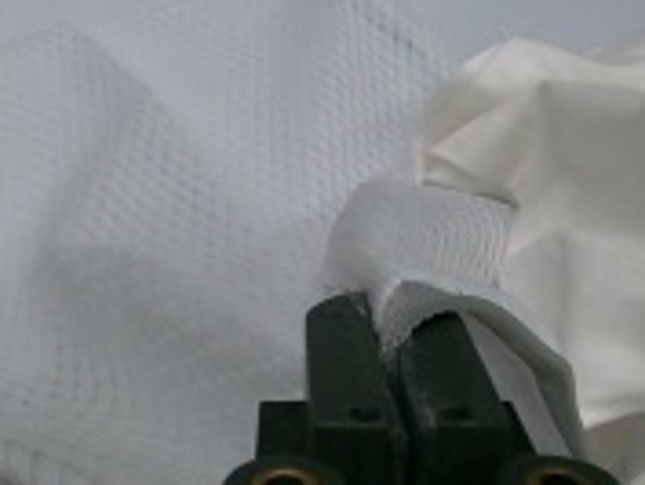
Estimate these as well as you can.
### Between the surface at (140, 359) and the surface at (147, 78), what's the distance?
Just about 5.4 inches.

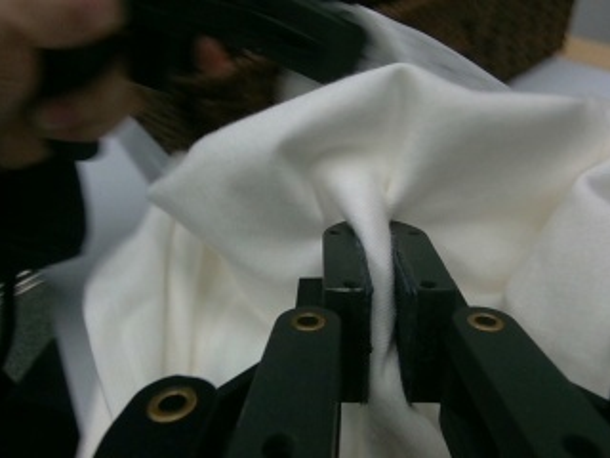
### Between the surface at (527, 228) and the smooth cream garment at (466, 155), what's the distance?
Just about 2.1 inches.

